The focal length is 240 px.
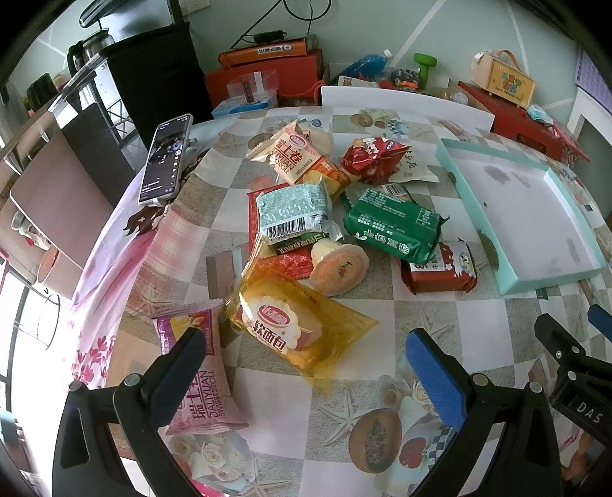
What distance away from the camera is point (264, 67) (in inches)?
16.76

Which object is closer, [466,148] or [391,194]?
[391,194]

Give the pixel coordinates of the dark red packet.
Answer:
(440, 268)

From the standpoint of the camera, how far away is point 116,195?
58.1 cm

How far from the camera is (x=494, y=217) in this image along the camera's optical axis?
214mm

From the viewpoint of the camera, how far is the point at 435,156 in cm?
28.3

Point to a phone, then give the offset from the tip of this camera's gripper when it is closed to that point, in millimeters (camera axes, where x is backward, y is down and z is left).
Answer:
[166,161], offset (-153, -188, 206)

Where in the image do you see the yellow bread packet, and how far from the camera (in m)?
(295,329), 0.137 m

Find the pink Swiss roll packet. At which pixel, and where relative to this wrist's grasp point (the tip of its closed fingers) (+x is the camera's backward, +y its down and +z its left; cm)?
(207, 382), offset (-0.6, 4.7, 6.7)

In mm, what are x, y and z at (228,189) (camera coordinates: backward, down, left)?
(-268, -91, 94)

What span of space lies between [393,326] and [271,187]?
0.609 feet

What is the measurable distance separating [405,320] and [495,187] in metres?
0.256

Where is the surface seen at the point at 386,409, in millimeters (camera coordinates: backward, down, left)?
(-139, 106, -59)

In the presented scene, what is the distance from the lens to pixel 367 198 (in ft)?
0.600

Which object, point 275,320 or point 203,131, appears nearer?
point 275,320

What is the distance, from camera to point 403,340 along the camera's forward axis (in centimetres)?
16.6

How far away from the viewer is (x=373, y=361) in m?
0.160

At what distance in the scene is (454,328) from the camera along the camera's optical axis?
0.163 meters

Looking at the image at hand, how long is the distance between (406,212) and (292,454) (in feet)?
0.667

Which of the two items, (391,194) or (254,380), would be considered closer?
(254,380)

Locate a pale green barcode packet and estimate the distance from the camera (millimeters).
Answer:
(295, 210), 189 millimeters

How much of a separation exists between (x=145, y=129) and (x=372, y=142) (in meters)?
0.445

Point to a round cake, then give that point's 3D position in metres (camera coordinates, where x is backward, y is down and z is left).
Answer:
[339, 270], at (-0.175, 0.005, -0.025)
